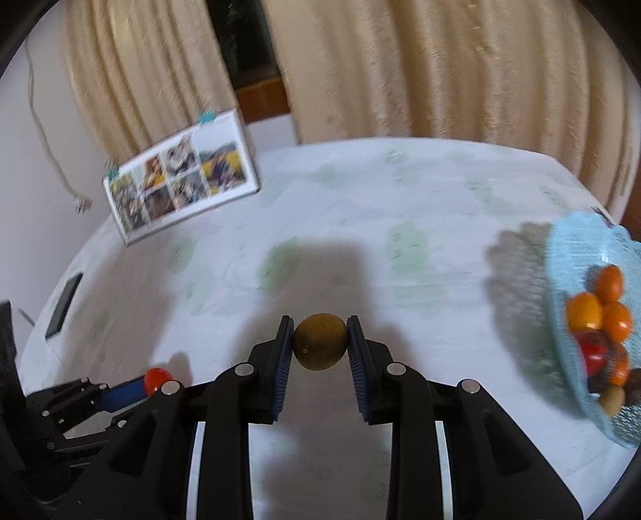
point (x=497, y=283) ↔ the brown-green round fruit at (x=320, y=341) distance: 16.2cm
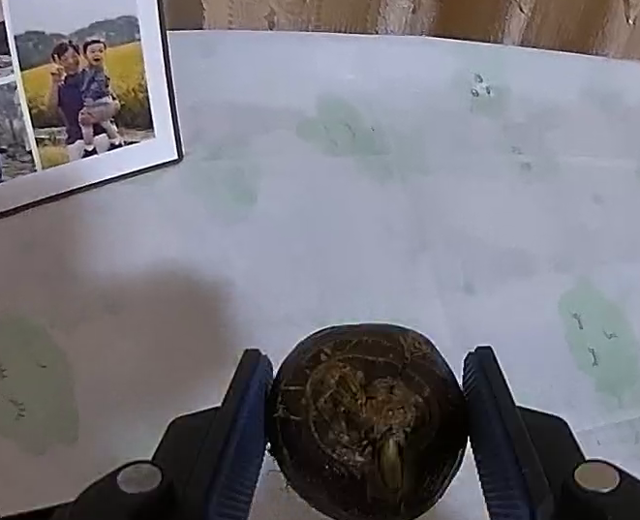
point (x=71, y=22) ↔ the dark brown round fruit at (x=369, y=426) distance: 25.7cm
